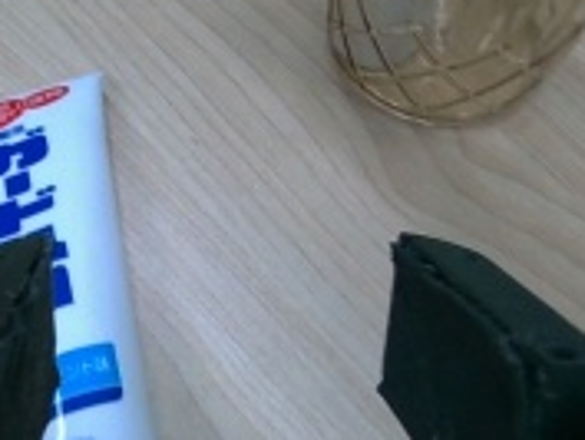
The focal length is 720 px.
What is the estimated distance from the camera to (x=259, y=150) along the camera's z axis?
0.222 m

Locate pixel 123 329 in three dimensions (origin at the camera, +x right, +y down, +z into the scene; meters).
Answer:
(-0.040, 0.026, 0.165)

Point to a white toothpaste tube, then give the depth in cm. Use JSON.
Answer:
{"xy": [14, 160], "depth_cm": 18.8}

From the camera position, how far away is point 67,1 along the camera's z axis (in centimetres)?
23.9

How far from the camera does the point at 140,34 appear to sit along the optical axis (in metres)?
0.236

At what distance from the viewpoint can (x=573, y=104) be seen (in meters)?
0.242

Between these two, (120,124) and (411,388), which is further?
(120,124)

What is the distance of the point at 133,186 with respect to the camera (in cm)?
21.1

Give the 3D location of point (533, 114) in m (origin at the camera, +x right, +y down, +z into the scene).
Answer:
(0.072, -0.032, 0.239)

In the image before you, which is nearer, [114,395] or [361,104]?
[114,395]

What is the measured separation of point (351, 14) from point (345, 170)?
0.147 ft

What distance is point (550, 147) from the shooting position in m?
0.234

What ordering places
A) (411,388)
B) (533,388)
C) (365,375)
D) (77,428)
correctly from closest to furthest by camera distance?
1. (533,388)
2. (411,388)
3. (77,428)
4. (365,375)

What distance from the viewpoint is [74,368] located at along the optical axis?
154mm

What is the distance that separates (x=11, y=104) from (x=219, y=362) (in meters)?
0.096

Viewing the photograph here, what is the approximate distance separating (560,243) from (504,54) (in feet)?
0.182

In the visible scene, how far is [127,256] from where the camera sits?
7.92 inches

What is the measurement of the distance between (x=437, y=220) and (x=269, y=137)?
0.181 ft
